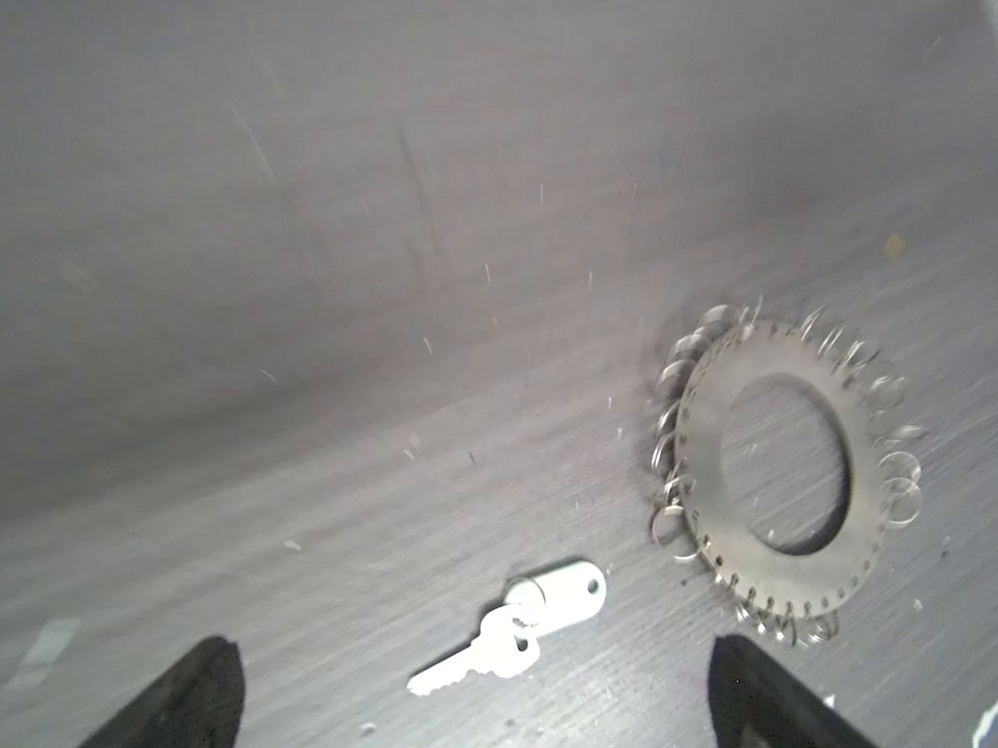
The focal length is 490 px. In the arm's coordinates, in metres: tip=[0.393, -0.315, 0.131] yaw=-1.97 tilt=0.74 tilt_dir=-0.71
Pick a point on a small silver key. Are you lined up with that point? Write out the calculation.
Small silver key: at (503, 652)
Spot straight below the gripper: (390, 587)
Gap right in the image ≈ 0.048 m
Gap up in the image ≈ -0.026 m
Image right, in the arm's axes = (cos(yaw), sin(yaw)) = (cos(-1.97), sin(-1.97)) = (-0.389, -0.921)
Image up, in the arm's axes = (-sin(yaw), cos(yaw)) = (0.921, -0.389)
Move = gap right × image right + gap up × image up = 0.048 × (-0.389, -0.921) + (-0.026) × (0.921, -0.389) = (-0.043, -0.034) m
New position = tip + move = (0.393, -0.315) + (-0.043, -0.034) = (0.350, -0.349) m
Distance to move = √((-0.043)² + (-0.034)²) = 0.055 m
Lined up (within 0.02 m)? 0.055 ≥ 0.02, so no
